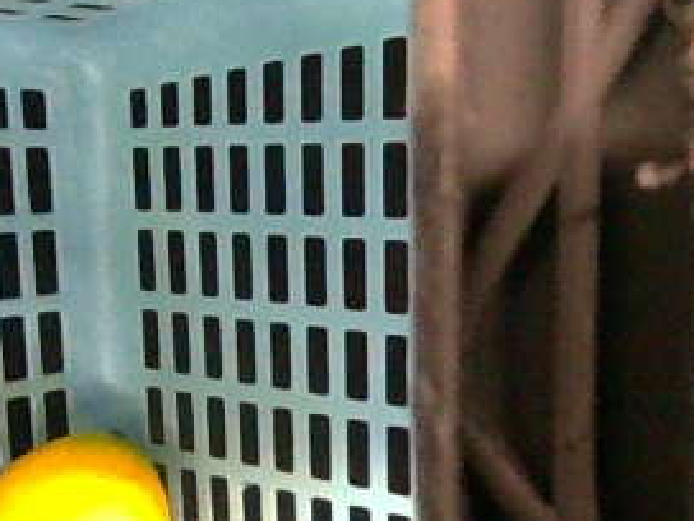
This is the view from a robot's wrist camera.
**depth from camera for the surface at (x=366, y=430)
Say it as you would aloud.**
twenty-eight centimetres

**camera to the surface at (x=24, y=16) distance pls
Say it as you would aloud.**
thirty-two centimetres

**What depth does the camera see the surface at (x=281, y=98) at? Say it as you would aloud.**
twenty-nine centimetres

